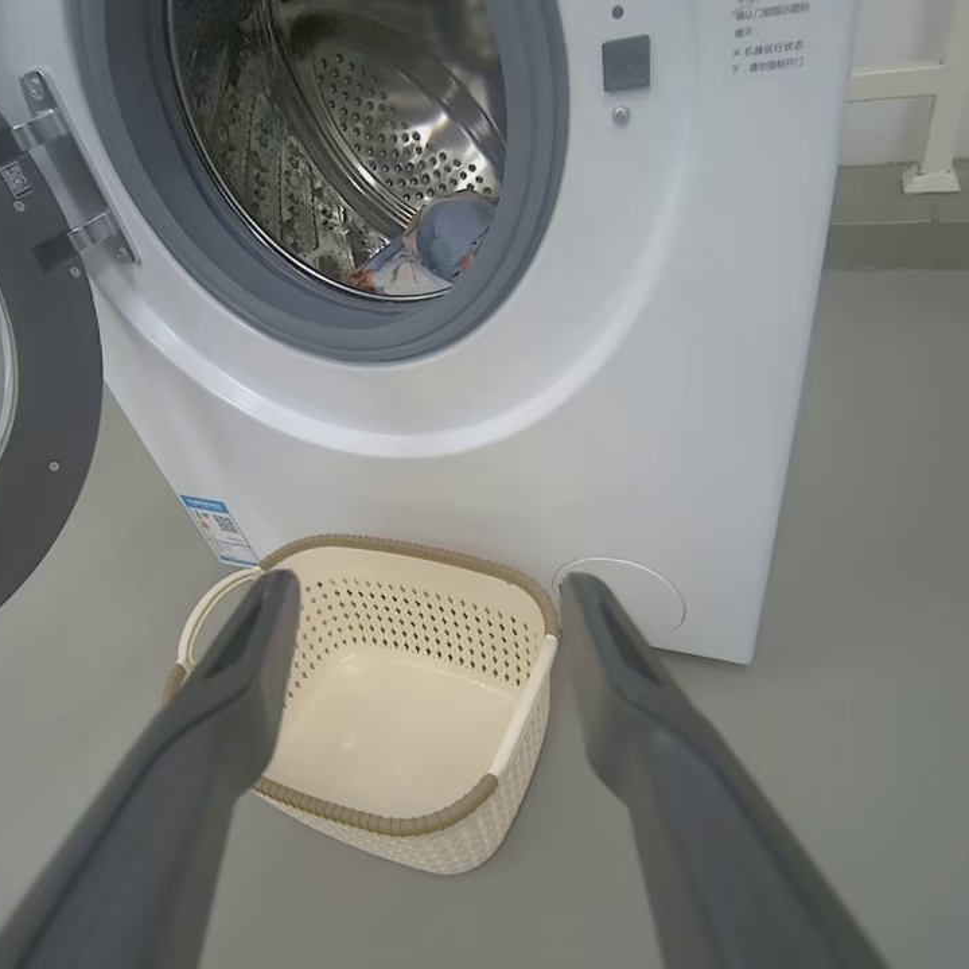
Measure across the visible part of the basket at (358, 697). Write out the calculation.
Physical span ≈ 22.2 cm
Opposite edges: (315, 828), (410, 544)
Span in pixels = √((410 - 315)² + (828 - 544)²) = 299 px
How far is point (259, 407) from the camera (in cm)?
55.1
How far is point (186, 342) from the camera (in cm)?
54.7
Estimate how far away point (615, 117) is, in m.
0.309
